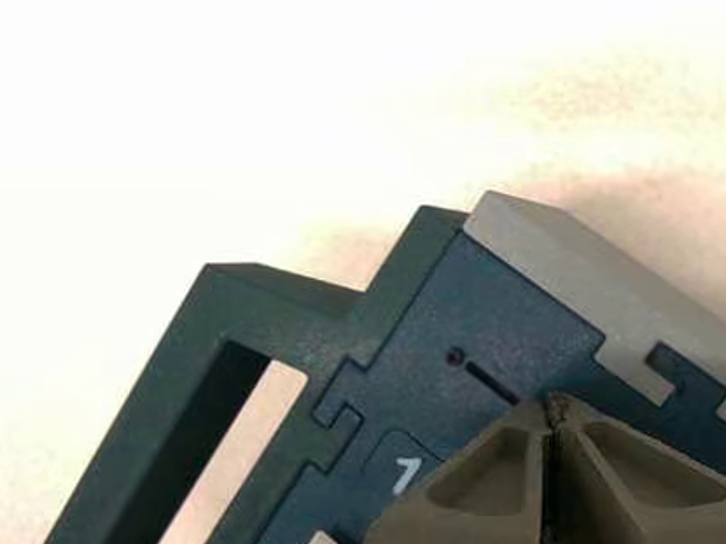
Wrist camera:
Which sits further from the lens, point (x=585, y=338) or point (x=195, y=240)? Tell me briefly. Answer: Point (x=195, y=240).
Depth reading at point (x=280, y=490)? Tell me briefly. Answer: 17.9 cm or so.
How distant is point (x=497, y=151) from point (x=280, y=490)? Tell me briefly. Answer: About 12.7 cm, straight-line.
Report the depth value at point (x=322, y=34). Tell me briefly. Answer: I'd estimate 27.0 cm.
